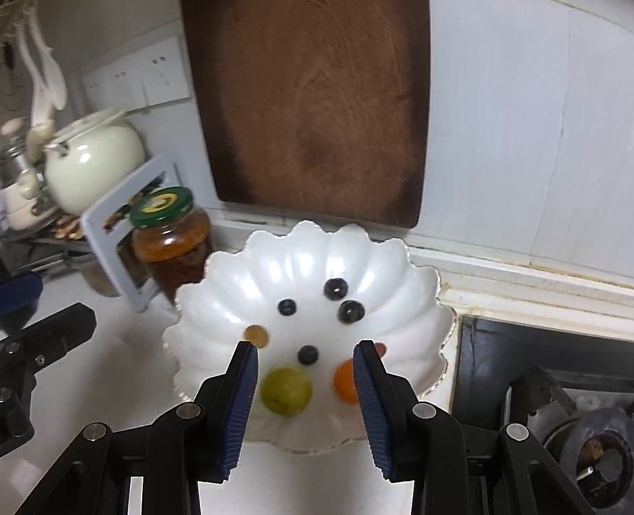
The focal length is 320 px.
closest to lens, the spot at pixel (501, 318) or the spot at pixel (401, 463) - The spot at pixel (401, 463).
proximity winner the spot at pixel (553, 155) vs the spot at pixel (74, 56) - The spot at pixel (553, 155).
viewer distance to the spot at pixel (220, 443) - 68mm.
